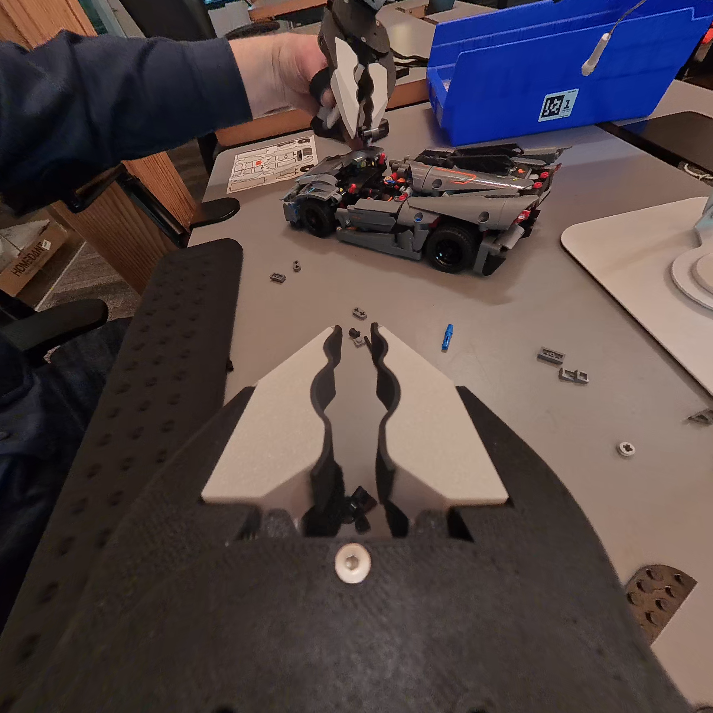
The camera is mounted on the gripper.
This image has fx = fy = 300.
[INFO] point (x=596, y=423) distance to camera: 0.190 metres
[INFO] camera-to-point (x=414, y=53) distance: 0.698 metres
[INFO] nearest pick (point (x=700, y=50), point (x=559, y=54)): Point (x=559, y=54)
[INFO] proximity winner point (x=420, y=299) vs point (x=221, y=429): Point (x=221, y=429)
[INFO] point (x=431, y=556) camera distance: 0.050 metres
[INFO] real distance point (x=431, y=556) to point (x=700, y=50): 2.836 metres
